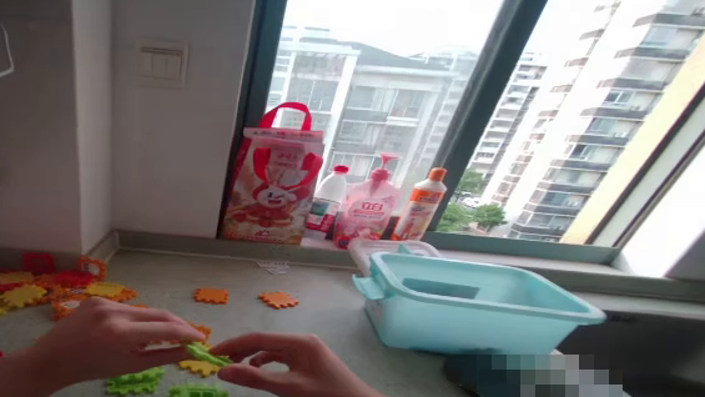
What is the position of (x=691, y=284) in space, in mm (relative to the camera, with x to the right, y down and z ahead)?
(653, 256, 1078)

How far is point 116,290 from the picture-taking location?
19.47 inches

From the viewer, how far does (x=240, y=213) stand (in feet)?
2.439

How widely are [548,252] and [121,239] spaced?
102.8cm

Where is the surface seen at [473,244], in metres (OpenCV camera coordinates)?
(0.280, 0.165, 1.139)

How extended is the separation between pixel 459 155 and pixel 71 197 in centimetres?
74.3

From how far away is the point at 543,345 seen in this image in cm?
56.9

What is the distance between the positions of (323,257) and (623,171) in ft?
2.588

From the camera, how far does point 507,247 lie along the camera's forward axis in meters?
1.178

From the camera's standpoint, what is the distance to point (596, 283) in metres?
1.033

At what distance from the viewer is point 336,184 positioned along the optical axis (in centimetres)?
92.4

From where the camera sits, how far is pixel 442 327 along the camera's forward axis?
524mm

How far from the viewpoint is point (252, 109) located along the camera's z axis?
792 mm

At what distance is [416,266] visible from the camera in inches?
26.09

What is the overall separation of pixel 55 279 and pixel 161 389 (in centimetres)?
32.3

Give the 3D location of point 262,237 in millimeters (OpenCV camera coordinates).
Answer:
(-177, 100, 777)
